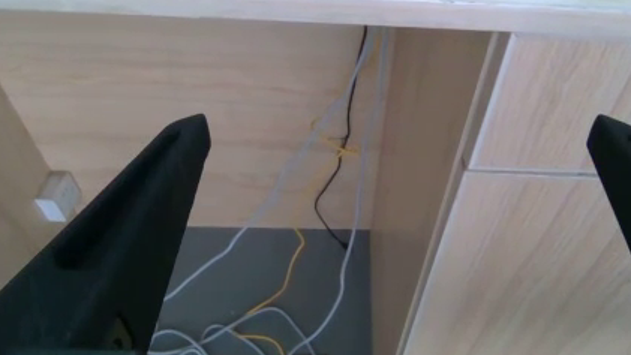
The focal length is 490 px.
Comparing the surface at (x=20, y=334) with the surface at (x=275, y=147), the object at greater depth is the surface at (x=275, y=147).
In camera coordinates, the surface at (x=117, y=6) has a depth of 297 mm.
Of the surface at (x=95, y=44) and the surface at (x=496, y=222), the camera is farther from the surface at (x=95, y=44).
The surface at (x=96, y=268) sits 84 mm from the camera.
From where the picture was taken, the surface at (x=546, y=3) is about 278 mm away.
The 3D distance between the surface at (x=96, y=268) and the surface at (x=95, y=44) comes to 892 mm.
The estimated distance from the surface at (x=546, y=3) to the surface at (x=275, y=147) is 793 mm.
